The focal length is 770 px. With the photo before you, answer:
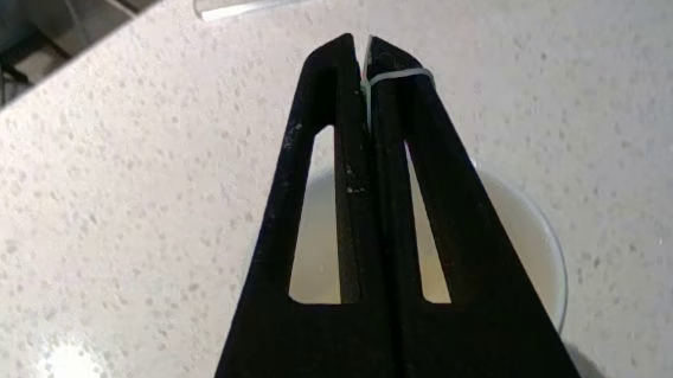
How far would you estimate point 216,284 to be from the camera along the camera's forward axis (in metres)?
0.327

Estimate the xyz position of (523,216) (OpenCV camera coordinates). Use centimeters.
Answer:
(5.2, 0.7, 22.4)

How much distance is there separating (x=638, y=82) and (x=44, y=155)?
291 mm

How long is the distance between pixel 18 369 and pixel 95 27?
106.9cm

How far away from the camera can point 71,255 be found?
13.55 inches

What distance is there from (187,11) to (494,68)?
17.8 centimetres

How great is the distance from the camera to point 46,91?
411 mm

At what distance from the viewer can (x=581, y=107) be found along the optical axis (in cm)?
36.1

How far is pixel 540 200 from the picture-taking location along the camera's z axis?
0.334 m

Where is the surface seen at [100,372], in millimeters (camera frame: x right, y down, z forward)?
(-94, 72, 309)

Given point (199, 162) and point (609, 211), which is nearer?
point (609, 211)

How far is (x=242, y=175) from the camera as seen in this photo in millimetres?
359

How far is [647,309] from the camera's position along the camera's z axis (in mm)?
300

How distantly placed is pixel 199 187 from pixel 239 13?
12.1 centimetres

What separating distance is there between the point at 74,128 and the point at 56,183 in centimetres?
3.5

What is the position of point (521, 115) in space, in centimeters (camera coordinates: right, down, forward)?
(8.5, -3.5, 36.2)

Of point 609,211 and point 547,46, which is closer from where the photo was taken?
point 609,211

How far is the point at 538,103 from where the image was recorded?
1.197 feet

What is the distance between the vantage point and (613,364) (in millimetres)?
290

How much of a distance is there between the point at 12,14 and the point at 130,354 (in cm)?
146.2
